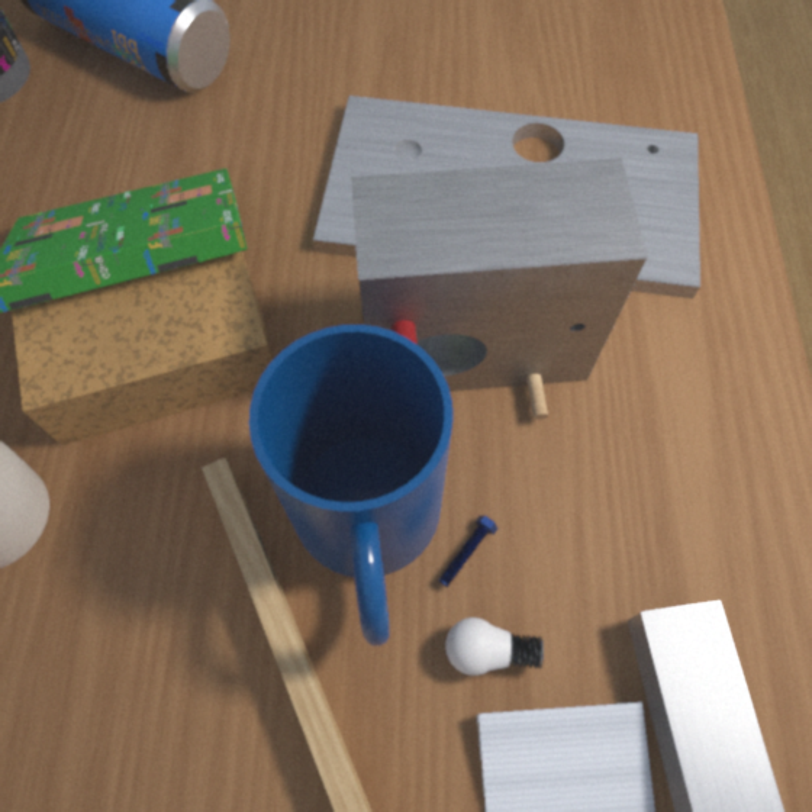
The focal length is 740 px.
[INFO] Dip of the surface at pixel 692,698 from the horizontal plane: 0 degrees
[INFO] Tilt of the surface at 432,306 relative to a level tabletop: 90 degrees
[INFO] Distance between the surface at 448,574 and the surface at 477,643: 0.037 m
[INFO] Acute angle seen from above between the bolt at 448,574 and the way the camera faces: 38 degrees
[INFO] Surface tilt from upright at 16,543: 4 degrees
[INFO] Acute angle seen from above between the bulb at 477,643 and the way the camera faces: 84 degrees
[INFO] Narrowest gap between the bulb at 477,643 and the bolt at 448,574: 0.017 m
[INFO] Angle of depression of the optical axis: 65 degrees
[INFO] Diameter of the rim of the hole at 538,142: 0.031 m
